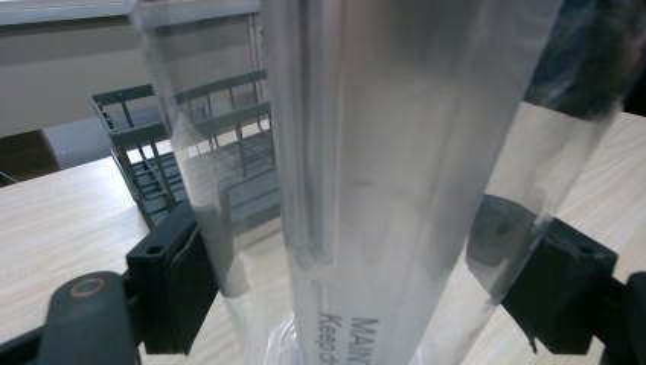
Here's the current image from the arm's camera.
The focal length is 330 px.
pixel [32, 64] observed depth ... 1.152 meters
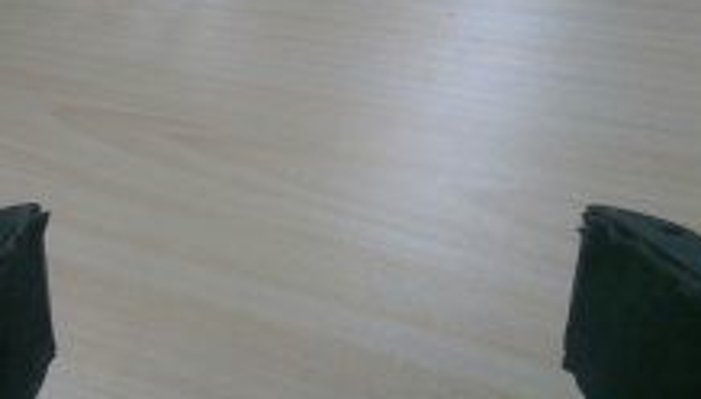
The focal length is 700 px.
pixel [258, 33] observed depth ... 0.292 meters
